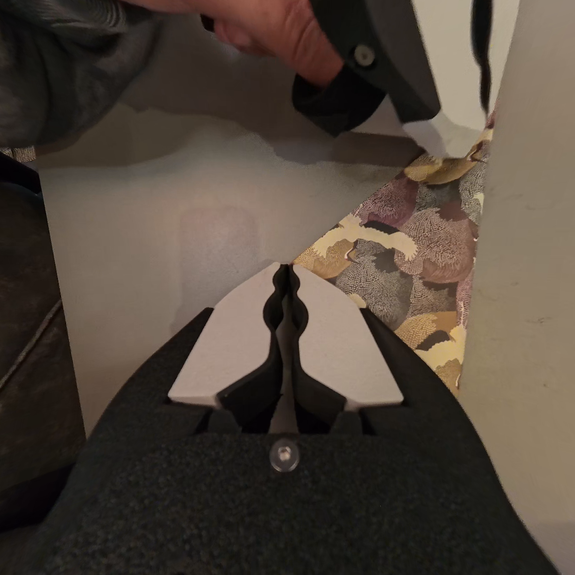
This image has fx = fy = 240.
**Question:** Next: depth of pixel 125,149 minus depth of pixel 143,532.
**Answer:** Roughly 0.124 m farther from the camera.

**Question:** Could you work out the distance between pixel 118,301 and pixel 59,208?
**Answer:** Straight line: 0.081 m.

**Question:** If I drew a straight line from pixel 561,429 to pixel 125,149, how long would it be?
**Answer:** Estimated: 0.307 m.

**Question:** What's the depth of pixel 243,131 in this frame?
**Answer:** Approximately 0.151 m.

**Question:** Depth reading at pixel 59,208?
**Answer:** Somewhere near 0.172 m.

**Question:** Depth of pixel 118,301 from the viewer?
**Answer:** That's 0.166 m.

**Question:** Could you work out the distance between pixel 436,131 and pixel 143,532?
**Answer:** Around 0.141 m, point to point.

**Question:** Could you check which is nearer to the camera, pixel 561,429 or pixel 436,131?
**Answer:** Pixel 436,131 is nearer.

